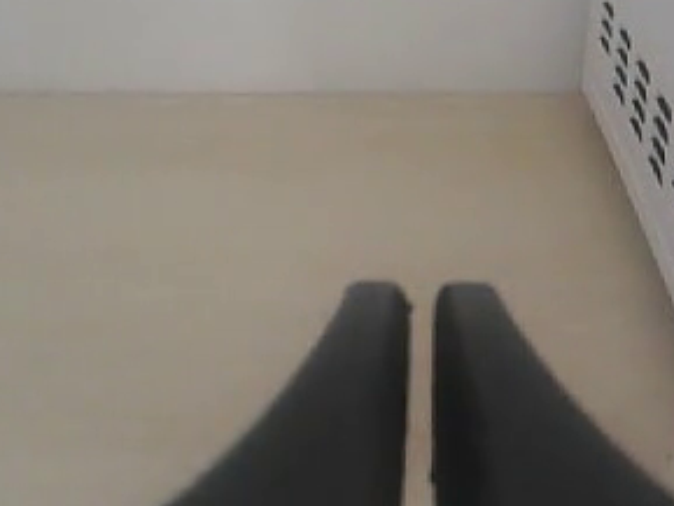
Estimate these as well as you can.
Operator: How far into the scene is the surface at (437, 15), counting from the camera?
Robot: 651 millimetres
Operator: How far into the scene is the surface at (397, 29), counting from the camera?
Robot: 657 millimetres
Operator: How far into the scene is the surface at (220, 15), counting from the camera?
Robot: 657 millimetres
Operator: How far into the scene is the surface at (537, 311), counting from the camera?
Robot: 488 millimetres
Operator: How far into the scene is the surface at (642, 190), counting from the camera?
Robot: 489 millimetres
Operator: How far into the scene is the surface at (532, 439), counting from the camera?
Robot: 82 millimetres
